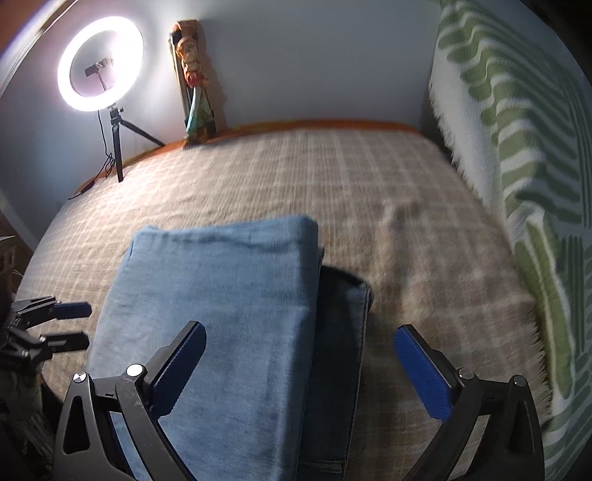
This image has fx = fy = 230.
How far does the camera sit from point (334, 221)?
0.263 m

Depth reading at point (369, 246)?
0.237 m

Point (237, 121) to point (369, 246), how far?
0.472 m

